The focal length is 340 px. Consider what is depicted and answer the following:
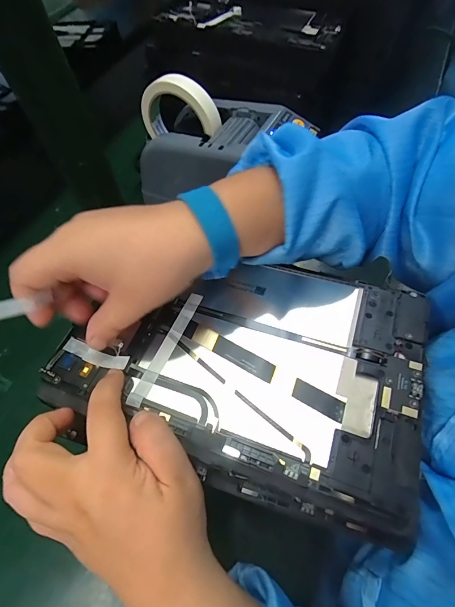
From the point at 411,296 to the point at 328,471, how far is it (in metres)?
0.136

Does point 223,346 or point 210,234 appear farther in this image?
point 223,346

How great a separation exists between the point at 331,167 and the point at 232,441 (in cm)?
18.2

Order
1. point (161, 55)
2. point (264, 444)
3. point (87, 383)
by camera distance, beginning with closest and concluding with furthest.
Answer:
point (264, 444) < point (87, 383) < point (161, 55)

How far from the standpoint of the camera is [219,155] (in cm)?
34.6

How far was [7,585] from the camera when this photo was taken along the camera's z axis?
0.282 metres

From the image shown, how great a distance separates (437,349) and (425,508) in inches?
4.25

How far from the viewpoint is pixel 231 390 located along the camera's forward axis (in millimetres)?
218

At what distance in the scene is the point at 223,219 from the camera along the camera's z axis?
19.8 centimetres

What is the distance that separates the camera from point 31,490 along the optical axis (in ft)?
0.586

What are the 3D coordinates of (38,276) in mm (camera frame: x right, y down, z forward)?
(-106, -15, 189)

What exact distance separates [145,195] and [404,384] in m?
0.387

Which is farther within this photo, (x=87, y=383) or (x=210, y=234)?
(x=87, y=383)

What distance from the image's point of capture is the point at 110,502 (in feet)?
0.583

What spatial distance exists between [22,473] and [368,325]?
225mm

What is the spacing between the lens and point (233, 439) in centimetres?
20.0

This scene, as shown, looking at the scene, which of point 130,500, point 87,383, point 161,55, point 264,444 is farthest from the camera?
point 161,55

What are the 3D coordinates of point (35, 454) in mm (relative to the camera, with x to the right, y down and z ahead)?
(-102, 80, 179)

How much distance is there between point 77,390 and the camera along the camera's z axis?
0.225 m

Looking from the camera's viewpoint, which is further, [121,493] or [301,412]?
[301,412]

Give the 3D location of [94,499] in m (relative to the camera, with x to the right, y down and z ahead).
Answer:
(-0.071, 0.104, 0.179)

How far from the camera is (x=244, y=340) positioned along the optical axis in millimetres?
238

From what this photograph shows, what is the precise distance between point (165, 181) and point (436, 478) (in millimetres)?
392
